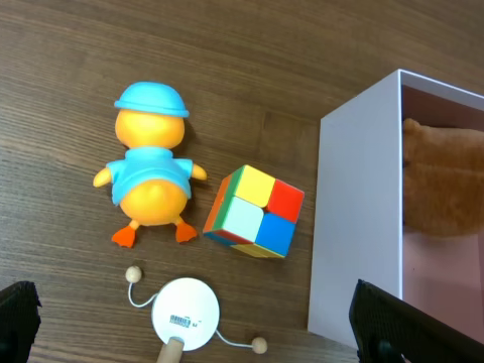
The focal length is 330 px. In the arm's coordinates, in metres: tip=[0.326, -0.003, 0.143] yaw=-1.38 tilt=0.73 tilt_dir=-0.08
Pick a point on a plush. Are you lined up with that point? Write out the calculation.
Plush: at (461, 162)
Where the gripper would land if it went straight down: (145, 275)
Gap right in the picture ≈ 0.236 m
Gap up in the picture ≈ 0.087 m
Picture right, in the arm's axes = (cos(yaw), sin(yaw)) = (cos(-1.38), sin(-1.38)) = (0.190, -0.982)
Picture up, in the arm's axes = (-sin(yaw), cos(yaw)) = (0.982, 0.190)
Move = gap right × picture right + gap up × picture up = 0.236 × (0.190, -0.982) + 0.087 × (0.982, 0.190) = (0.130, -0.215) m
Target = tip + move = (0.326, -0.003) + (0.130, -0.215) = (0.456, -0.218) m
Length of the move = √(0.130² + (-0.215)²) = 0.251 m
Lined up (within 0.02 m)? 0.251 ≥ 0.02, so no
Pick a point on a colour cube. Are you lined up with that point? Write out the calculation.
Colour cube: at (252, 218)
Where the gripper would land if it went straight down: (145, 275)
Gap right in the picture ≈ 0.066 m
Gap up in the picture ≈ 0.039 m
Picture right, in the arm's axes = (cos(yaw), sin(yaw)) = (cos(-1.38), sin(-1.38)) = (0.190, -0.982)
Picture up, in the arm's axes = (-sin(yaw), cos(yaw)) = (0.982, 0.190)
Move = gap right × picture right + gap up × picture up = 0.066 × (0.190, -0.982) + 0.039 × (0.982, 0.190) = (0.051, -0.057) m
Target = tip + move = (0.326, -0.003) + (0.051, -0.057) = (0.377, -0.060) m
Length of the move = √(0.051² + (-0.057)²) = 0.076 m
Lined up (within 0.02 m)? 0.076 ≥ 0.02, so no
